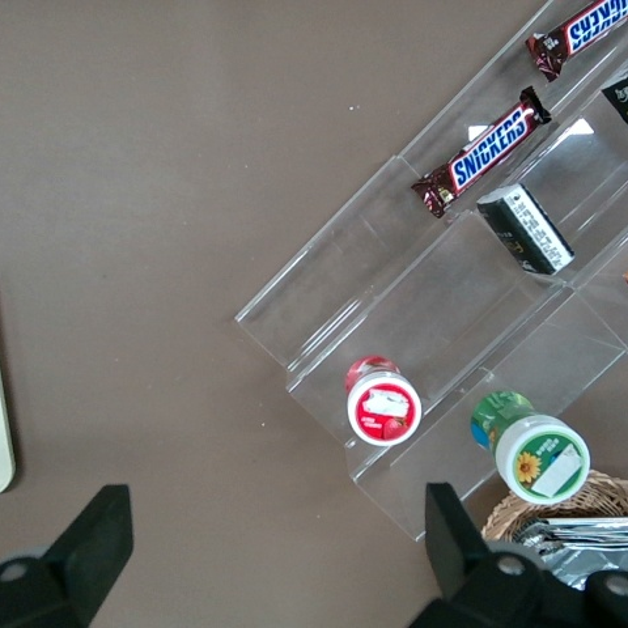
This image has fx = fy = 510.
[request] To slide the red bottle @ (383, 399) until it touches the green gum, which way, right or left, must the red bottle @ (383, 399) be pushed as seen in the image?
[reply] Right.
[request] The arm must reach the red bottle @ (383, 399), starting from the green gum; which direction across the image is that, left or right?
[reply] Left.
